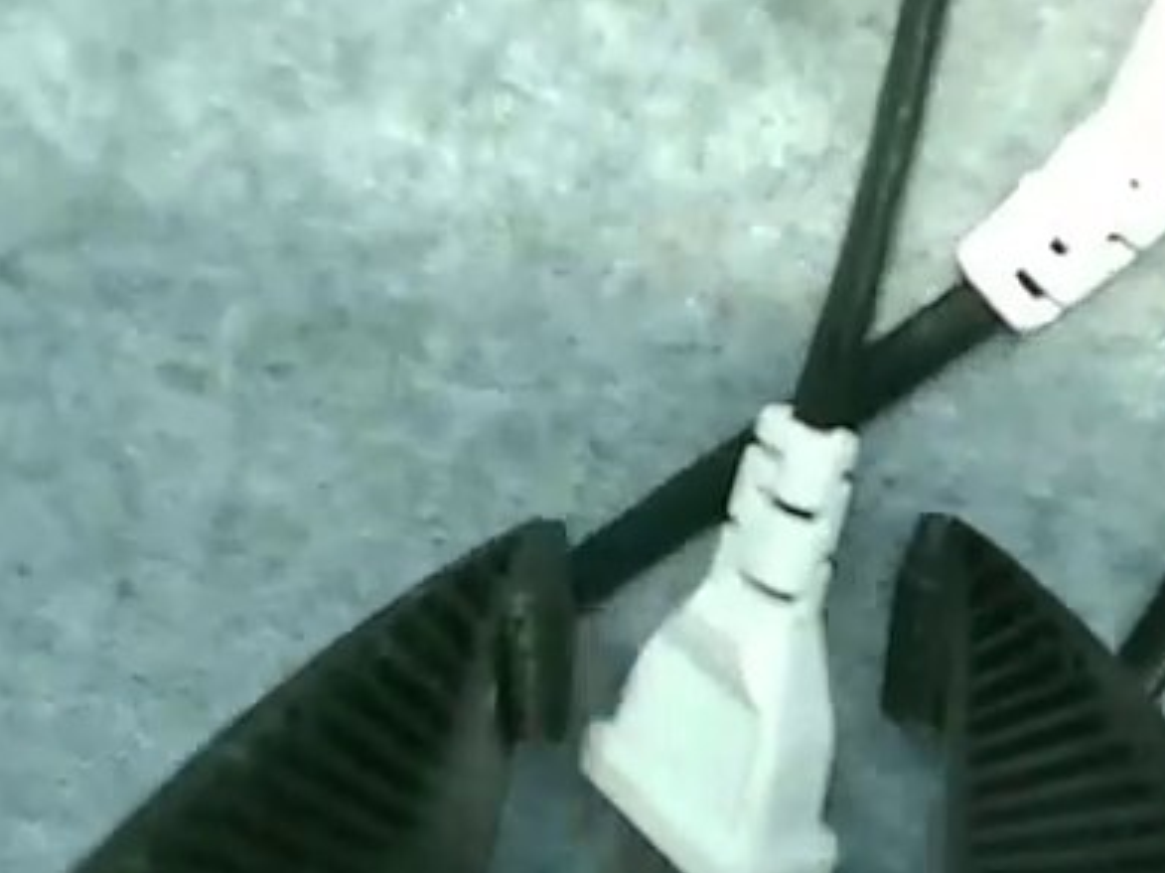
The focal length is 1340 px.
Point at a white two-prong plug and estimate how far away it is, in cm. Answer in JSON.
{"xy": [713, 752], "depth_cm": 11.1}
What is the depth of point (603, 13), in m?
0.110
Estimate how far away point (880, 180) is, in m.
0.110
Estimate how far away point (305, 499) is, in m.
0.125
